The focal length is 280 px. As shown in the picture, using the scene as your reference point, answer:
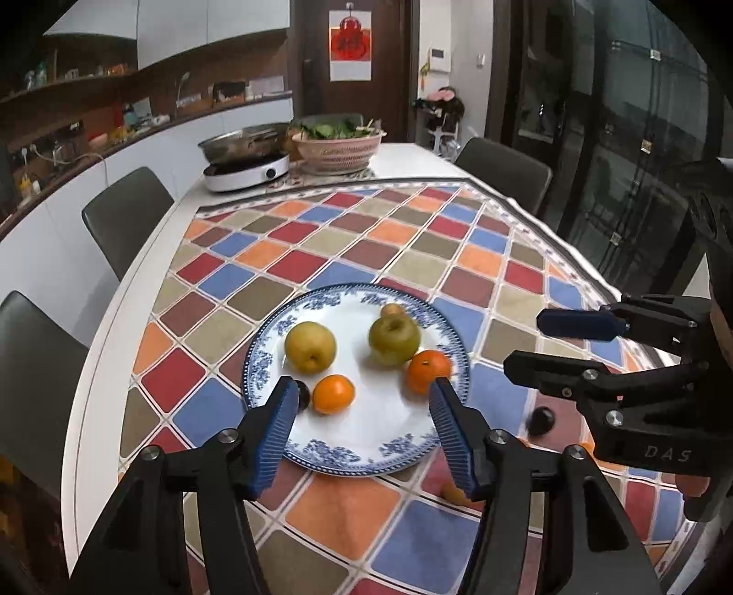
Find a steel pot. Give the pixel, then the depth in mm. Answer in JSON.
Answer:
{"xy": [245, 154], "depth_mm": 575}

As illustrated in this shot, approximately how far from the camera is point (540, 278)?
37.9cm

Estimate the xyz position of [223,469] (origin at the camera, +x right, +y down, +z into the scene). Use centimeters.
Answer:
(-3.9, 4.4, 6.2)

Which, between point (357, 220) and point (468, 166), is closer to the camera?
point (357, 220)

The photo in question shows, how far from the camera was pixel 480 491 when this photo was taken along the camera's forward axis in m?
0.061

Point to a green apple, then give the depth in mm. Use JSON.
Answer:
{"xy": [393, 340], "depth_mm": 243}

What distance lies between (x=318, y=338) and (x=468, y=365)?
0.143 meters

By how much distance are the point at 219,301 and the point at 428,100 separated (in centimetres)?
214.2

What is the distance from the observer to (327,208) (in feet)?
1.733

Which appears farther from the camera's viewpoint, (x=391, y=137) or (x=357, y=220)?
(x=391, y=137)

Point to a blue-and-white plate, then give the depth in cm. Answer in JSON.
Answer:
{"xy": [321, 451], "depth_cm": 20.1}

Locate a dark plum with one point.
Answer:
[302,394]

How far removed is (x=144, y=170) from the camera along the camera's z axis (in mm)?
625

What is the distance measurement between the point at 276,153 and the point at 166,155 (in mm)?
1328

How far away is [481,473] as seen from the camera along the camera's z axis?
0.065m

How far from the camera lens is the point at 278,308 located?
0.309 m

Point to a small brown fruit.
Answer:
(393, 310)

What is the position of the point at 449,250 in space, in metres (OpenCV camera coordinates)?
(0.135, -0.096, 0.422)

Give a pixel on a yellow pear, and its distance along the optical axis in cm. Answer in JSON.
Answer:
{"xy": [310, 346], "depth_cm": 23.9}

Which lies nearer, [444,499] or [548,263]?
[444,499]

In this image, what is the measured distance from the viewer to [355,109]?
1.840 metres

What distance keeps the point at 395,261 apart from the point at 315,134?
560 mm

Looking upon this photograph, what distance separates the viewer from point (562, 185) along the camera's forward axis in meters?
1.162
